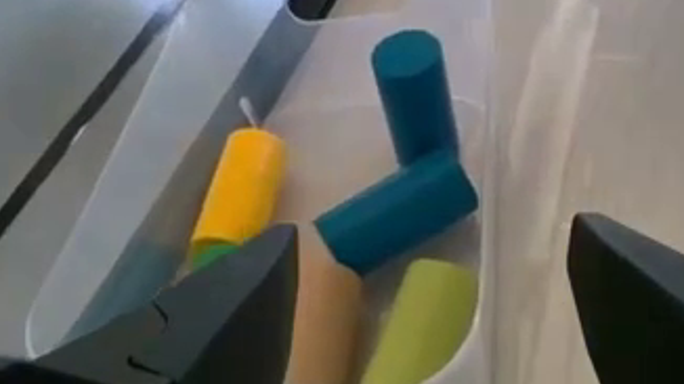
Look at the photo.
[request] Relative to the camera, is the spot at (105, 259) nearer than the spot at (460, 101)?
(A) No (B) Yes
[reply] (B) Yes
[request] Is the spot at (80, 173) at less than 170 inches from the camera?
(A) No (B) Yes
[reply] (B) Yes
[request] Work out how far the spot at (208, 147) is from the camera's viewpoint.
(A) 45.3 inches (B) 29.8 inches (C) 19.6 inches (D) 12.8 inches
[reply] (D) 12.8 inches
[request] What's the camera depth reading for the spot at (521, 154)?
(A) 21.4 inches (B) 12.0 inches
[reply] (B) 12.0 inches
